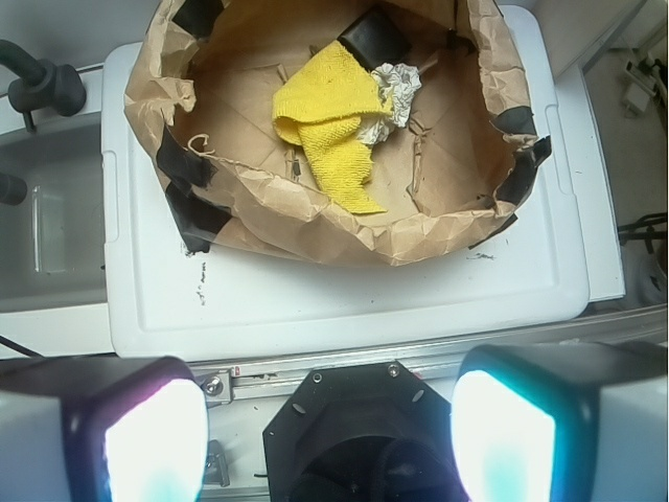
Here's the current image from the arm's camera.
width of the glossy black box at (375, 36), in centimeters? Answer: 4.9cm
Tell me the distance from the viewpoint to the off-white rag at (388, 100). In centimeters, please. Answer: 27.6cm
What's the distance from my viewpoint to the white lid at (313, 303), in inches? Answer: 12.1in
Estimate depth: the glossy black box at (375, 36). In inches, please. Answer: 11.1in
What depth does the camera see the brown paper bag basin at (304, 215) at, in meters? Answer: 0.188m
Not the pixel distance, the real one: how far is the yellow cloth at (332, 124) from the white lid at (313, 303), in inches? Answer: 6.0in
